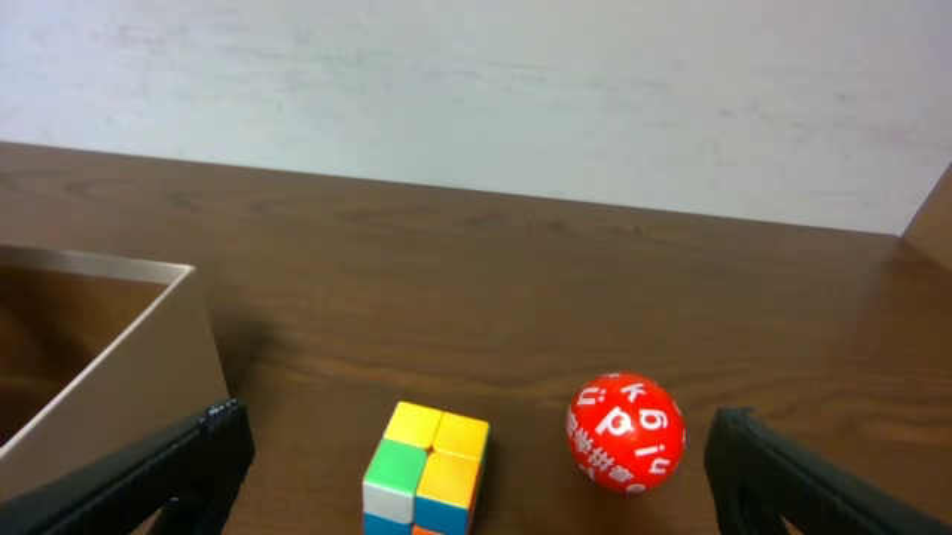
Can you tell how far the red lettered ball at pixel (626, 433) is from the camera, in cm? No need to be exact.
about 24 centimeters
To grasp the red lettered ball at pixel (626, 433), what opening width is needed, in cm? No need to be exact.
about 6 centimeters
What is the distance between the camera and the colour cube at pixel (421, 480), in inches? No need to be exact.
about 8 inches
